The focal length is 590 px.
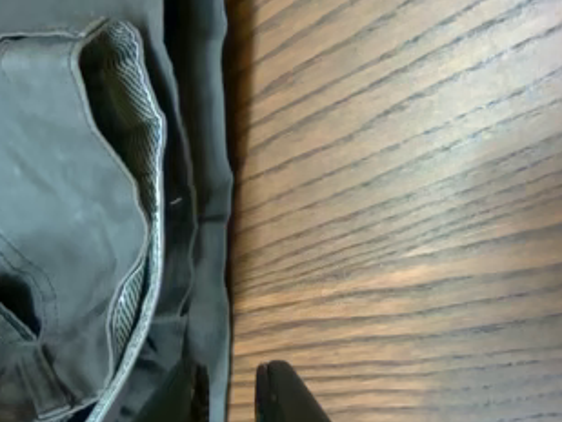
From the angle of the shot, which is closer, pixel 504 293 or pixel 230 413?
pixel 504 293

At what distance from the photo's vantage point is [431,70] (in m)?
0.198

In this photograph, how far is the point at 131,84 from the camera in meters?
0.205

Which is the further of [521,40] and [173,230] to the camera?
[173,230]

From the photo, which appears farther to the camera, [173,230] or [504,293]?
[173,230]

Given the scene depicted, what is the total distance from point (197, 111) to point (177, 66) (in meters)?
0.019

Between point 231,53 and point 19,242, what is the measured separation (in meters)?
0.128

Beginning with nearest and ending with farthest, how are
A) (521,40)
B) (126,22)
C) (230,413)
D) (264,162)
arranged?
(521,40) → (126,22) → (264,162) → (230,413)

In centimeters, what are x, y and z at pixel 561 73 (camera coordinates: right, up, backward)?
(8.4, 4.2, -18.3)

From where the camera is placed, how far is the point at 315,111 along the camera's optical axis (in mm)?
219

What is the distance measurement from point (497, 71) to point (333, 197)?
0.231 feet

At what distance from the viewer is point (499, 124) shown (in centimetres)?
19.3

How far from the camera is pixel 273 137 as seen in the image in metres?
0.228

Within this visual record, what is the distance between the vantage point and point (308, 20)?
0.213 m

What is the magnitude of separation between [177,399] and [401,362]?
0.530 feet

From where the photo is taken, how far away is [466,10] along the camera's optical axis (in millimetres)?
190

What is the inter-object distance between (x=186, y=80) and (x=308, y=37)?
4.9cm

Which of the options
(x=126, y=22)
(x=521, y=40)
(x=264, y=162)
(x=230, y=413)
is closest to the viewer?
(x=521, y=40)

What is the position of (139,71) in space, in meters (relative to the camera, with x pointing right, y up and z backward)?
(-0.050, 0.049, -0.202)

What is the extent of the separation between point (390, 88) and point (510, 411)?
11.8 centimetres

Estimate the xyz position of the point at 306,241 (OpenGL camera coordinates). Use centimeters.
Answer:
(0.9, -1.1, -23.1)

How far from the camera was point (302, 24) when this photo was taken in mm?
214

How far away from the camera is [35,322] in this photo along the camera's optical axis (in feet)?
0.898
